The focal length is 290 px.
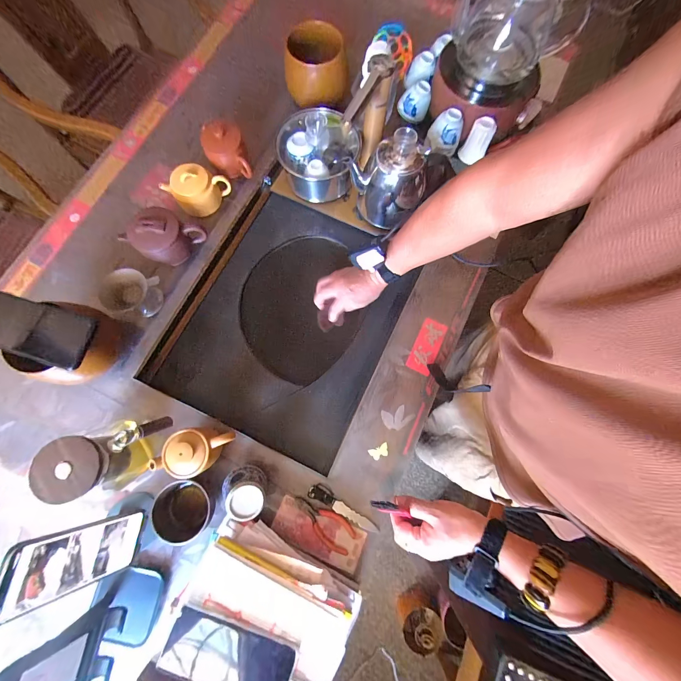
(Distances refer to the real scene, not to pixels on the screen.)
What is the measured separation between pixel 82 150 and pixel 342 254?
1.195 meters

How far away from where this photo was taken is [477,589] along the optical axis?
13.53 inches

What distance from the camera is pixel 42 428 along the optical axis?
519 mm

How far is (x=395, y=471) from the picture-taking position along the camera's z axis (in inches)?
20.10

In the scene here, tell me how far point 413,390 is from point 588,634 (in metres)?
0.336

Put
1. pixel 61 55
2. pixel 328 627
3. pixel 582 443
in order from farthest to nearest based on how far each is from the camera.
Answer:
pixel 61 55
pixel 328 627
pixel 582 443

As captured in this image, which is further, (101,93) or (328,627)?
(101,93)

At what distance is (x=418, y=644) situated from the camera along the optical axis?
3.219ft

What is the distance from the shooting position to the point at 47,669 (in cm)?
31.9

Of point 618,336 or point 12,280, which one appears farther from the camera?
point 12,280

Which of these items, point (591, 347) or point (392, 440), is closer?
point (591, 347)

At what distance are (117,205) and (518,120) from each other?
2.778 feet

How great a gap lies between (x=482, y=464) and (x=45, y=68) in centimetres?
190.9

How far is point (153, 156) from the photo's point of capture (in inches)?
25.50

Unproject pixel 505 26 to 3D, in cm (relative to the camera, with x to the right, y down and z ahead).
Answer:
(26.7, -50.6, 47.0)

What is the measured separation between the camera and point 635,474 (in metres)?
0.195

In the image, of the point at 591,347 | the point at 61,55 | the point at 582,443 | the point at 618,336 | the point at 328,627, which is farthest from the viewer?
the point at 61,55

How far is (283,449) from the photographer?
525 mm

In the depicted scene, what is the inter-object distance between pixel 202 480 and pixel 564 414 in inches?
20.12

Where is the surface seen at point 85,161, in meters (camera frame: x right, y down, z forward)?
(-0.998, -0.700, 1.142)

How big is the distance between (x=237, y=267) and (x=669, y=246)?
616mm

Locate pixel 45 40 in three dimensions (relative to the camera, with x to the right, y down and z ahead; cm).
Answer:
(-103.0, -104.7, 101.8)

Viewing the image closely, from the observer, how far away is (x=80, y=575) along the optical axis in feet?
1.200
